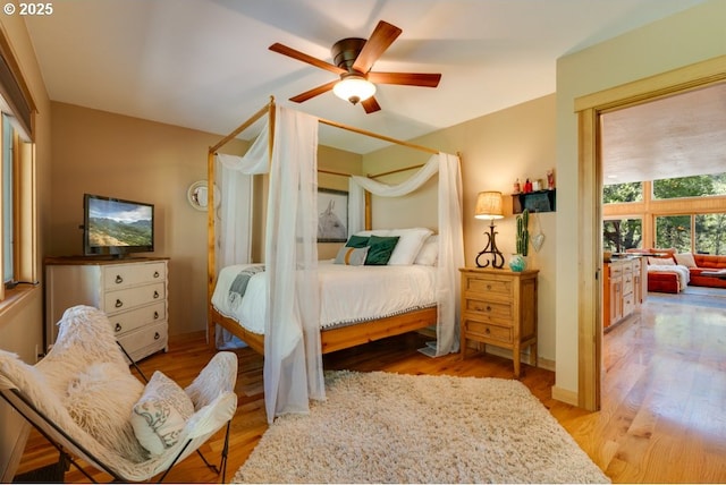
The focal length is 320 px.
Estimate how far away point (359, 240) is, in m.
3.928
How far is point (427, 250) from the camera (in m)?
3.514
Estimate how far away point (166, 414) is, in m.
1.141
